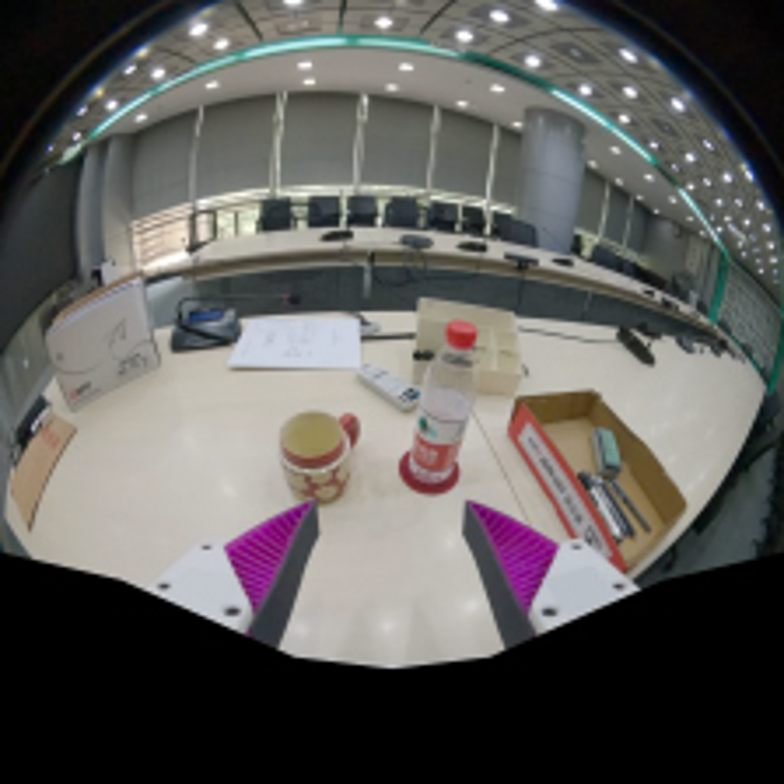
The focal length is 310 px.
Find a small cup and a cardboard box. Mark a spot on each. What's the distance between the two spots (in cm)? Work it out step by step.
Small cup: pixel (316, 446), depth ≈ 33.8 cm
Cardboard box: pixel (568, 421), depth ≈ 55.1 cm
Offset across the image ≈ 44.6 cm
Depth offset = 55.1 - 33.8 = 21.3 cm
Straight-line distance = √(offset across the image² + depth offset²) = √(44.6² + 21.3²) = 49.4 cm
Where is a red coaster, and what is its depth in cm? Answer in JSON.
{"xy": [404, 470], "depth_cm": 43.2}
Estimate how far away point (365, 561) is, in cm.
32.0
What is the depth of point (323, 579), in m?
0.294
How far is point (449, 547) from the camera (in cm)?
34.1
